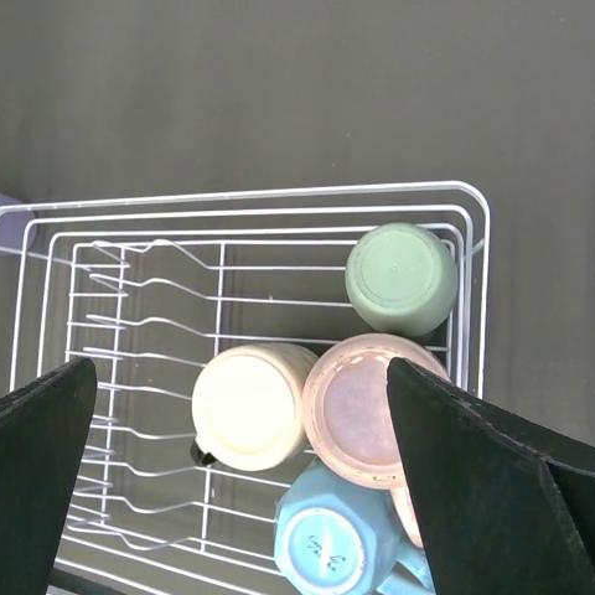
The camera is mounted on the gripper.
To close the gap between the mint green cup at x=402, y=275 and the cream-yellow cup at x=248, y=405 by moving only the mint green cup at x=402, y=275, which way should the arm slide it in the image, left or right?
left
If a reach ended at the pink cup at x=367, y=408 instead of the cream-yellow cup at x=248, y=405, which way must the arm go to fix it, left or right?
left
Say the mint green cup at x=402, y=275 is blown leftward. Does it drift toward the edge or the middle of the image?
the middle
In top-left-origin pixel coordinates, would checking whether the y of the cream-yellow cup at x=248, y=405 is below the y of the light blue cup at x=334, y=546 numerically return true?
yes
